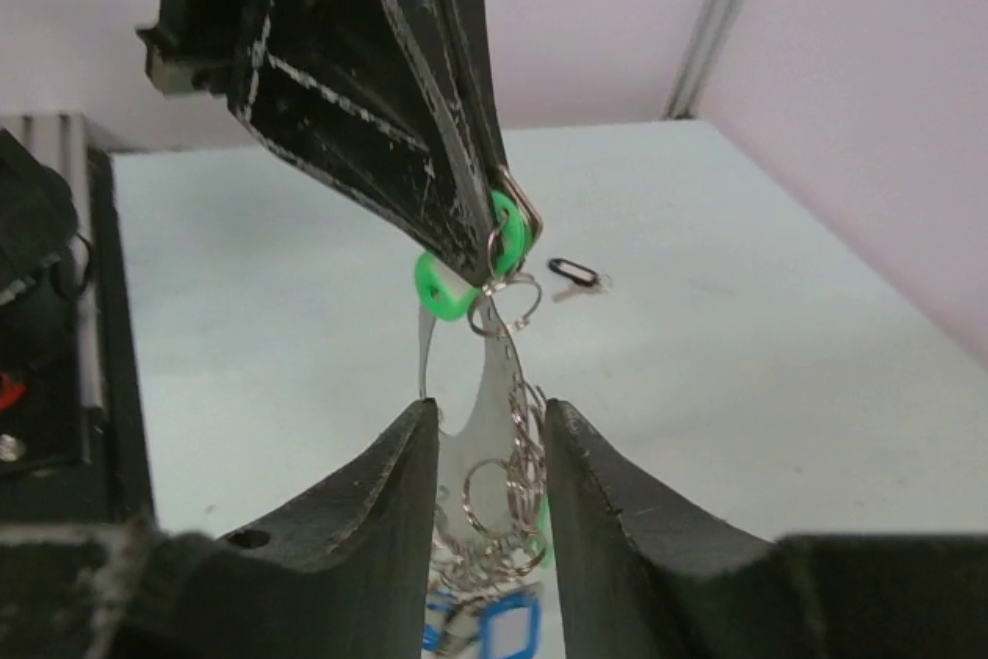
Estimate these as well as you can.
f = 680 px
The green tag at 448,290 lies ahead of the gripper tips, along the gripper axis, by 5.2 cm.
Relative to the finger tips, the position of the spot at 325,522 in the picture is lower.
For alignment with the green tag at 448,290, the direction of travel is left.
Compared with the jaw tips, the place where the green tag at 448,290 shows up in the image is higher.
